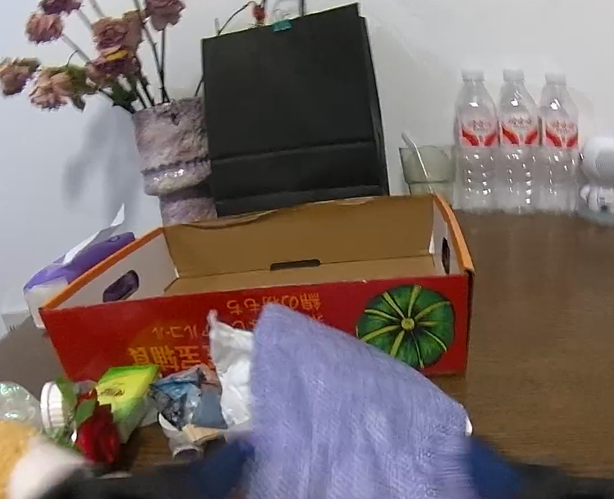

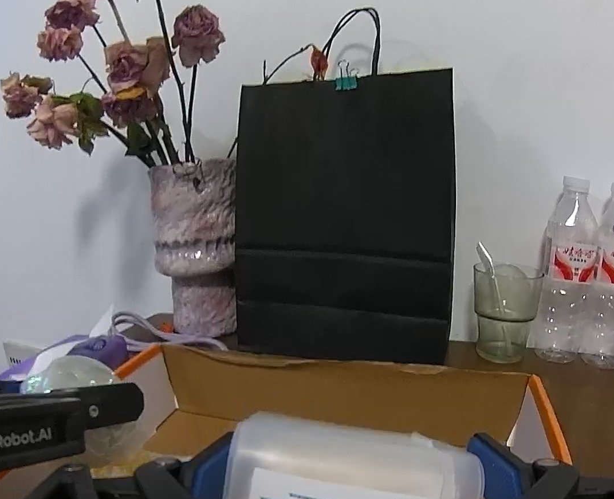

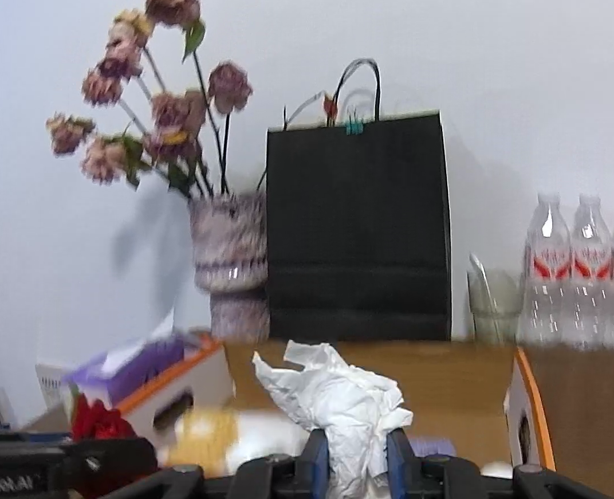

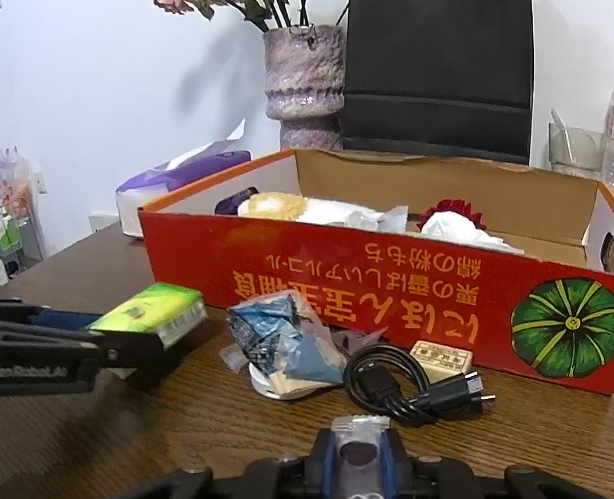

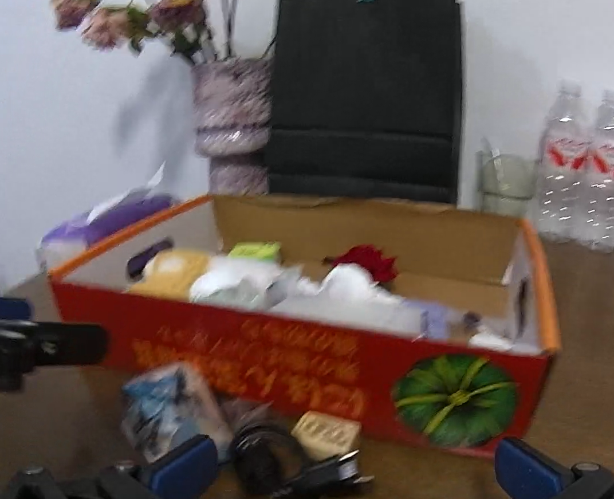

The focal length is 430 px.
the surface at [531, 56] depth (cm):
49
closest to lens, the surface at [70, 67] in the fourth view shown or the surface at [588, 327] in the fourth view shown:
surface at [588, 327] in the fourth view shown
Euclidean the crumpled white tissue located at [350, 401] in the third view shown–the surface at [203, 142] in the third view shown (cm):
65
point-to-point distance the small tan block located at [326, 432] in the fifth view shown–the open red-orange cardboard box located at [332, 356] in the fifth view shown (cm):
4
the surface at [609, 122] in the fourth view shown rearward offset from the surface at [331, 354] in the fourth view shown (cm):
26
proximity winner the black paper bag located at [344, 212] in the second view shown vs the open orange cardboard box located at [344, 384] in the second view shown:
open orange cardboard box
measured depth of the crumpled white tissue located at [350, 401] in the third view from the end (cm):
13
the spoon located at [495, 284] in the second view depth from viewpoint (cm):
44
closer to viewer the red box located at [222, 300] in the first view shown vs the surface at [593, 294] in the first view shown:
red box located at [222, 300] in the first view shown
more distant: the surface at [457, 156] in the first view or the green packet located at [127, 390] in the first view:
surface at [457, 156] in the first view
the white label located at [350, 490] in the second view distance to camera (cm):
9
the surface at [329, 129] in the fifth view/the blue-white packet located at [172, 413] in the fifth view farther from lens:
surface at [329, 129] in the fifth view
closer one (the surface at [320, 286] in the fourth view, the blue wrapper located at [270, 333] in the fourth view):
blue wrapper located at [270, 333] in the fourth view
